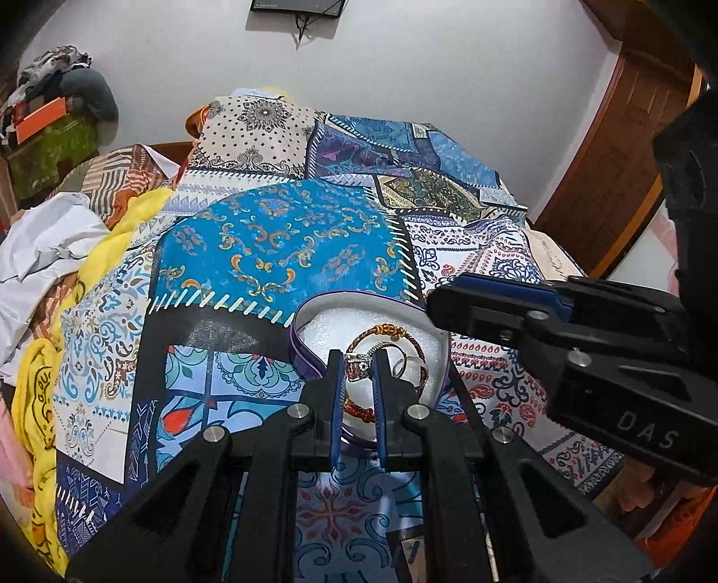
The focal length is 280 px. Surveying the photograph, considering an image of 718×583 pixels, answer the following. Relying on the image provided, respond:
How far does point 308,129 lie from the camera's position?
1.595 ft

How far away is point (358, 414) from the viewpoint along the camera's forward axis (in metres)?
0.133

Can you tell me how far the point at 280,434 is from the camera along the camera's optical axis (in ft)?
0.222

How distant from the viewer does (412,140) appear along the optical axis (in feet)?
2.258

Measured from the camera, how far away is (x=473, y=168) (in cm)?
66.2

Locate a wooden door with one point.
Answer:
(620, 147)

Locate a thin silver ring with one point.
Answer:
(401,365)

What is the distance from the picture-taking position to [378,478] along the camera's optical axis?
130 millimetres

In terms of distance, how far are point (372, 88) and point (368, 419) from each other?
4.786 feet

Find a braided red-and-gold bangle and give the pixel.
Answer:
(385, 330)

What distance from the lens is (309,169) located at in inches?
18.66

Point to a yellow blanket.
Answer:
(114, 242)

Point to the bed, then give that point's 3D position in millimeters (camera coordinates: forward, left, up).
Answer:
(278, 252), at (223, 69, 31)

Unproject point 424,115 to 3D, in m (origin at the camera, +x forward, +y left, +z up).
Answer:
(1.270, -0.351, 0.954)

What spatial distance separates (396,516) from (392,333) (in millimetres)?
113

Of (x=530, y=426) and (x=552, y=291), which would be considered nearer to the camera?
(x=552, y=291)

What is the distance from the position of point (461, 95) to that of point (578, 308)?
1.605 metres

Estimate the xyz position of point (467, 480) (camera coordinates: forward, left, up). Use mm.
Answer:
(50, -25, -45)

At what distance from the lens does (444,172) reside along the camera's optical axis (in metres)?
0.616

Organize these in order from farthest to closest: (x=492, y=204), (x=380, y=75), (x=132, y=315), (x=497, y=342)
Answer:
(x=380, y=75) → (x=492, y=204) → (x=132, y=315) → (x=497, y=342)

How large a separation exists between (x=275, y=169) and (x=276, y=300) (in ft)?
1.071

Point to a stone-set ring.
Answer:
(359, 360)

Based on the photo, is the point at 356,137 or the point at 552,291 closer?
the point at 552,291
